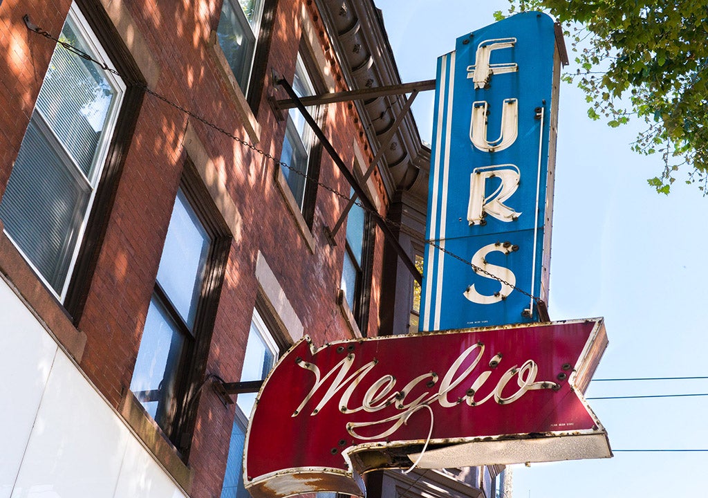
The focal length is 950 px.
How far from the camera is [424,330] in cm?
806

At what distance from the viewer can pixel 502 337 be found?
6.90 m

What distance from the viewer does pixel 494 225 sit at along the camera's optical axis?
848 centimetres

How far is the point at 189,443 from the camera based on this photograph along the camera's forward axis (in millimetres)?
8016

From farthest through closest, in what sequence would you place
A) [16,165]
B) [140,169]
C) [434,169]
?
[434,169] → [140,169] → [16,165]

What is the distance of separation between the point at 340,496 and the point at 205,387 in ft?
13.8

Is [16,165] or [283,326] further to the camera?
[283,326]

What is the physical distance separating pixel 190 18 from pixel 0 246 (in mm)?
4001

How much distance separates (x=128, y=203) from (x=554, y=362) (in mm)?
3433

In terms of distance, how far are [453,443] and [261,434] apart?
4.84ft

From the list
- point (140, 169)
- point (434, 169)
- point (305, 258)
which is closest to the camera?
point (140, 169)

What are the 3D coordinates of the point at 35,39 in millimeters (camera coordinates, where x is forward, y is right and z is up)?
(6363, -2123, 1394)

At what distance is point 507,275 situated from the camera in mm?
8094

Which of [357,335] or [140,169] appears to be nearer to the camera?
[140,169]

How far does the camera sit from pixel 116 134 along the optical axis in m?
7.57

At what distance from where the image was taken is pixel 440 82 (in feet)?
32.5

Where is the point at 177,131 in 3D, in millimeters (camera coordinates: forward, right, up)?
(8398, -1554, 1031)

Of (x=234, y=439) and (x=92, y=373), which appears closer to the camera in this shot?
(x=92, y=373)

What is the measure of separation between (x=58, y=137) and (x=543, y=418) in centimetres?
393

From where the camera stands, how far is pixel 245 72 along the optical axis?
10820 mm

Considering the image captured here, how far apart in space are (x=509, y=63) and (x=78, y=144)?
4.61 meters

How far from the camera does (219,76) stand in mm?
9539

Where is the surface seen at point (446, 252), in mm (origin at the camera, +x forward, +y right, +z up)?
(8438, 816, -34)
